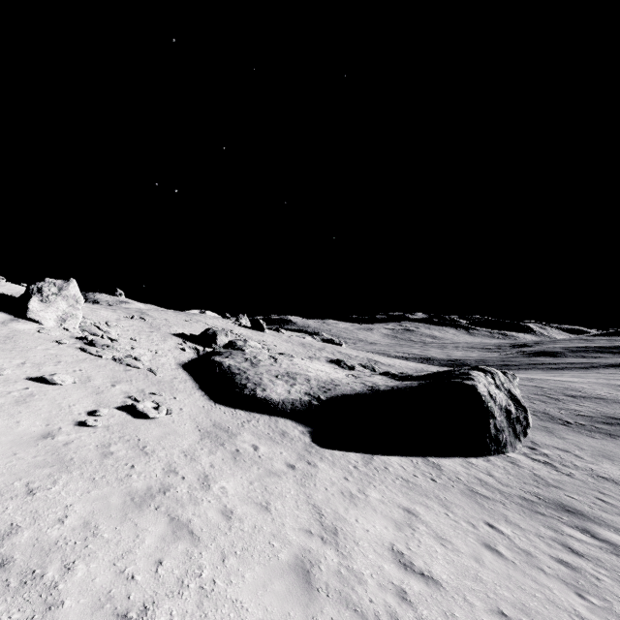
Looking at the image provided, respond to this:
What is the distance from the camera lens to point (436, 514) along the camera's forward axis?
10102 mm

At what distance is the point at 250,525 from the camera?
23.9ft

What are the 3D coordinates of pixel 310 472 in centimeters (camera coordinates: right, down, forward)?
(2, 591, 1129)

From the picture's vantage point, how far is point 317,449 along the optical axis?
14.1 metres

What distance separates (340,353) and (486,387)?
1513 inches

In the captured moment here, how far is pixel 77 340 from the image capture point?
18.9m

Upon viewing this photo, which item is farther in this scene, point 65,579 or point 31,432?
point 31,432

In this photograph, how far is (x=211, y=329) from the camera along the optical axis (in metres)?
32.4

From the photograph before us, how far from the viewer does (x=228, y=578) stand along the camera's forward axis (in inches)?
220

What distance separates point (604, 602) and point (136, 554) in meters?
10.4

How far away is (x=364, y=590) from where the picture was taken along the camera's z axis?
605cm

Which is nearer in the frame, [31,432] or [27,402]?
[31,432]

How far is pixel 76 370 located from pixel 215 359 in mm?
9480

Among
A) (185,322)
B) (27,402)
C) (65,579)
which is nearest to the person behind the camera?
(65,579)

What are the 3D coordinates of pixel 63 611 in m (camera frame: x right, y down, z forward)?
(-3.47, 4.25, 4.37)

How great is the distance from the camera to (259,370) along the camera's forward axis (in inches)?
867

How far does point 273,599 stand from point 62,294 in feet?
75.6

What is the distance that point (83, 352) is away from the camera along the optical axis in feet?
57.3

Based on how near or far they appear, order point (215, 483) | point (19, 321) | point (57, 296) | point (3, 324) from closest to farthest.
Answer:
1. point (215, 483)
2. point (3, 324)
3. point (19, 321)
4. point (57, 296)

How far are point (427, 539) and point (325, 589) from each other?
4045 millimetres

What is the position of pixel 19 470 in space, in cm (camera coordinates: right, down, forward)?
(-684, 378, 730)

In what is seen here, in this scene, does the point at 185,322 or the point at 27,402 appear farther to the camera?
the point at 185,322

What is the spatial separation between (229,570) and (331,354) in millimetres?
48777
